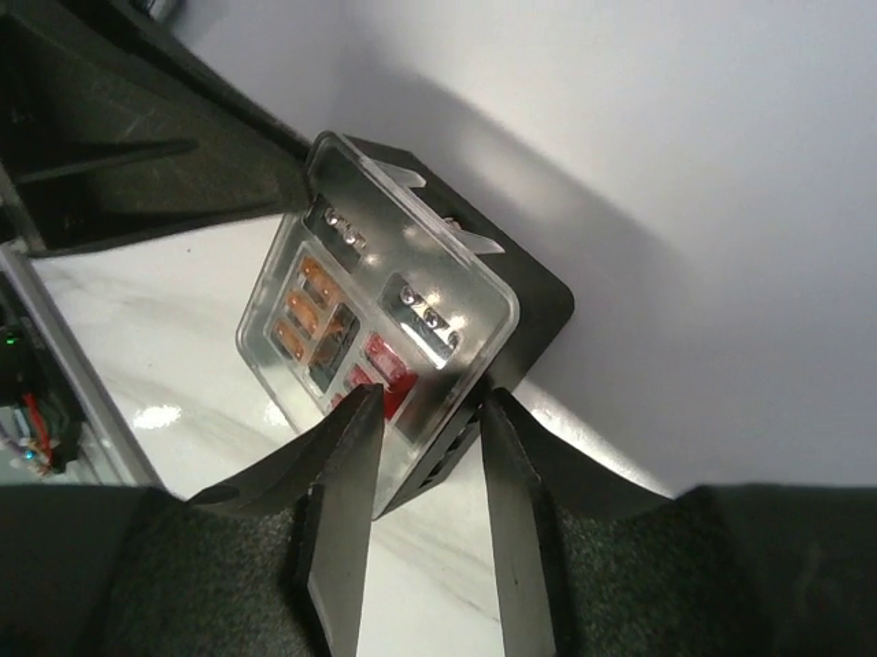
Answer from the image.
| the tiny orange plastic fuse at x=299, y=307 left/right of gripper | Left. |
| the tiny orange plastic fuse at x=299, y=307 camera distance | 7 in. |
